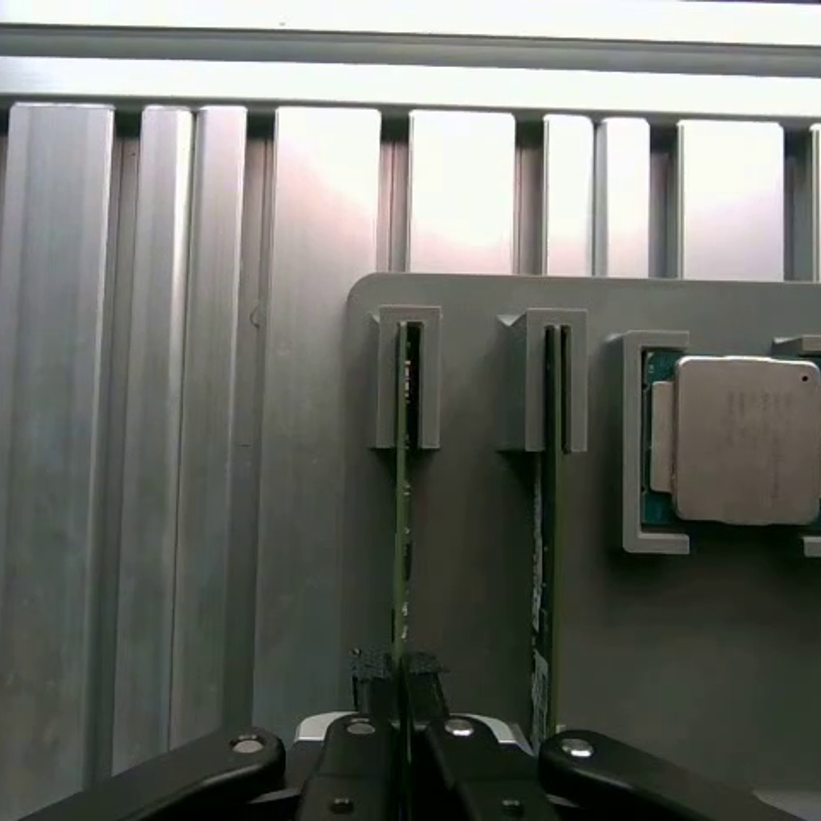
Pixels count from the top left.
To push the ram away from the silver processor chip at (746, 440), should I put my hand on the right or left side of the ram, as seen from the camera?
right
From the camera, which is not to the right of the other, the silver processor chip at (746, 440) or the ram?
the ram
